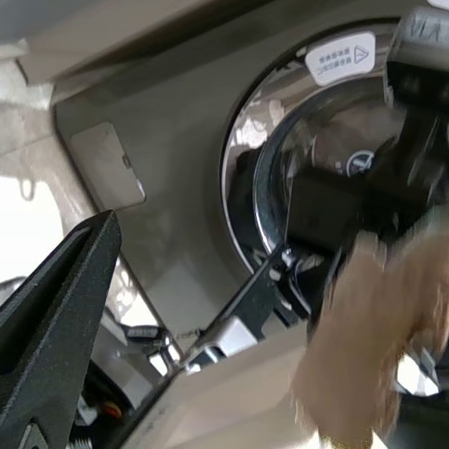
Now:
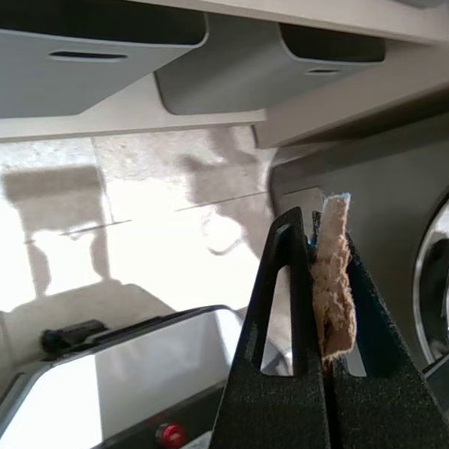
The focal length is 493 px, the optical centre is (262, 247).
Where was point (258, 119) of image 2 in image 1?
[19, 52]
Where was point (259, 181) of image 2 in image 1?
[41, 123]
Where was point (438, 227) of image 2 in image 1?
[237, 140]
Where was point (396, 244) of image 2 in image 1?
[199, 168]
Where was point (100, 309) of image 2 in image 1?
out of view
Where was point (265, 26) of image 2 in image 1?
out of view
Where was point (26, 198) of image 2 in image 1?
out of view
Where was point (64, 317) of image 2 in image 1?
out of view
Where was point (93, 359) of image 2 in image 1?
out of view
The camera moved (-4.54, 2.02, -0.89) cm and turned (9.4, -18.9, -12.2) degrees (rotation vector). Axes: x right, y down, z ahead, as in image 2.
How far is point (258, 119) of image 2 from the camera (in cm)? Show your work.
Match in image 1: (19, 52)
Lens distortion: small
Corrected for the turn = (19, 52) rotated by (-9.4, 18.9, 12.2) degrees = (236, 128)
Disparity in x = 236 - 258 = -22 px
Pixels from centre = 236 - 262 = -26 px
Depth = (focal length * move right - pixels from centre * move ahead) / disparity = (493 * (-4.54) - (-26) * (-0.89)) / (-22) = (-2238.22 - 23.14) / (-22) = -2261.36 / (-22) = 102.8 cm
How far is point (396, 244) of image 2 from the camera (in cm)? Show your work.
Match in image 1: (199, 168)
Lens distortion: small
Corrected for the turn = (199, 168) rotated by (-9.4, 18.9, 12.2) degrees = (372, 255)
Disparity in x = 372 - 396 = -24 px
Pixels from centre = 372 - 262 = 110 px
Depth = (focal length * move right - pixels from centre * move ahead) / disparity = (493 * (-4.54) - 110 * (-0.89)) / (-24) = (-2238.22 - (-97.9)) / (-24) = -2140.32 / (-24) = 89.2 cm
